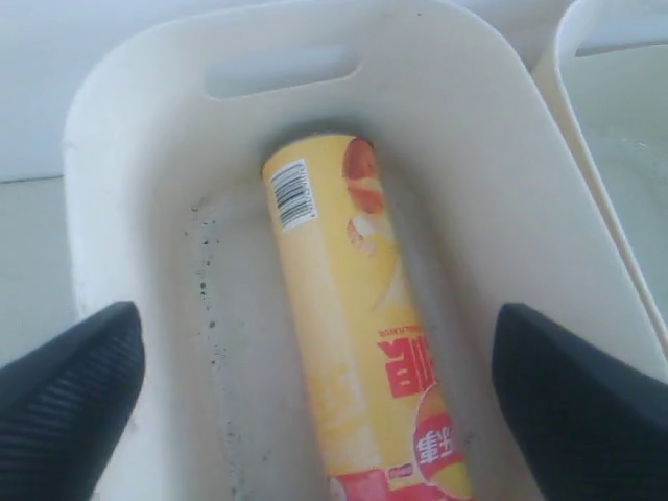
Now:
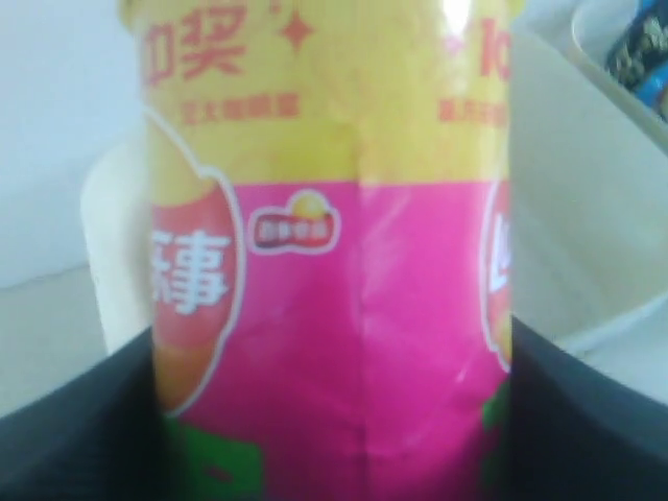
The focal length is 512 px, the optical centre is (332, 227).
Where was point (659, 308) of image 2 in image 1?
out of view
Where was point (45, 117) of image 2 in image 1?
out of view
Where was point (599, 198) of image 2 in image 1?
out of view
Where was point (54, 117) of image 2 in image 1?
out of view
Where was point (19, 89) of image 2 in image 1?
out of view
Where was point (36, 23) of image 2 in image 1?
out of view
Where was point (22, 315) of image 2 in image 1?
out of view
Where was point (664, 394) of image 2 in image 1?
out of view
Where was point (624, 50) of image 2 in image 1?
out of view
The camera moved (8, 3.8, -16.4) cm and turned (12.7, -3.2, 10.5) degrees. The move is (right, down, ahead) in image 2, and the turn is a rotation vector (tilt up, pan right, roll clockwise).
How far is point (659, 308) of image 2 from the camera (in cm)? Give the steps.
Same point in image 1: out of view, so can't triangulate
Estimated depth ≈ 43.6 cm
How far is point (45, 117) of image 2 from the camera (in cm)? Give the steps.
Same point in image 1: out of view, so can't triangulate
Estimated depth ≈ 36.5 cm
